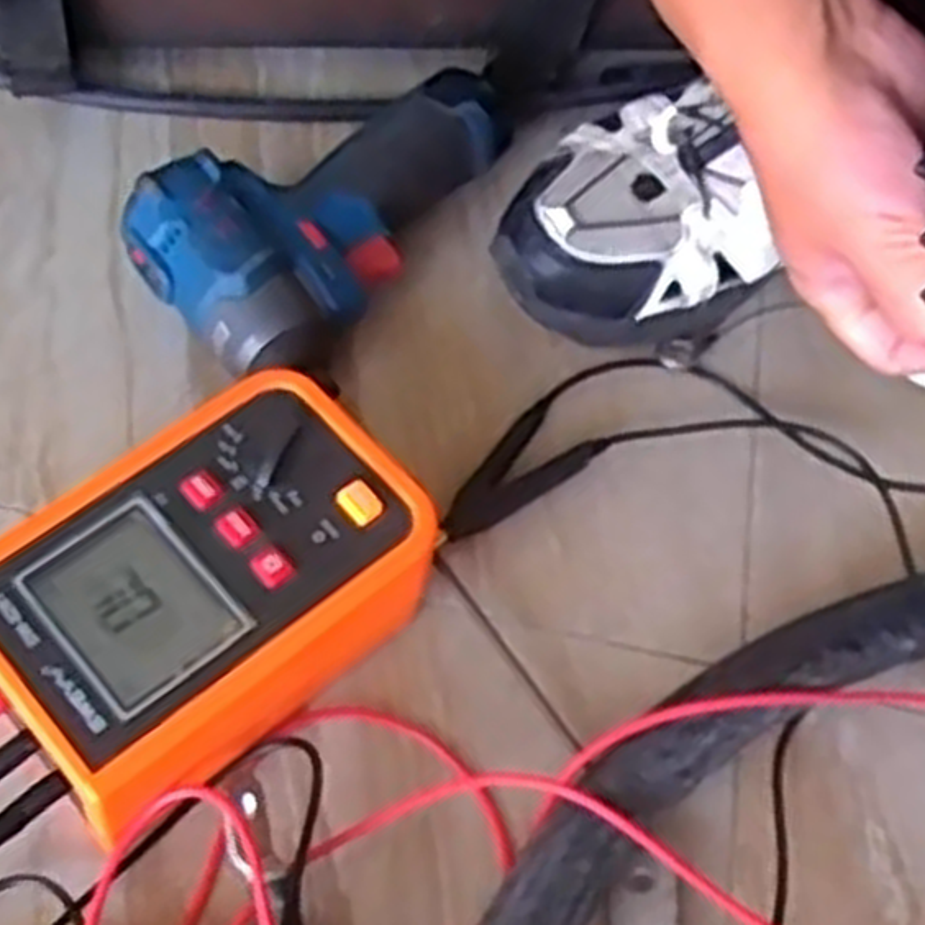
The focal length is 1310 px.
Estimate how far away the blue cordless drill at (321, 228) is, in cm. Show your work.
Edges: (125, 251), (508, 126)
Physical size: about 18.2 cm
Size in the image = sqrt((508 - 125)^2 + (251 - 126)^2) = 403 px
Distance = focal length * physical size / size in the image = 1310 * 18.2 / 403 = 59.2 cm
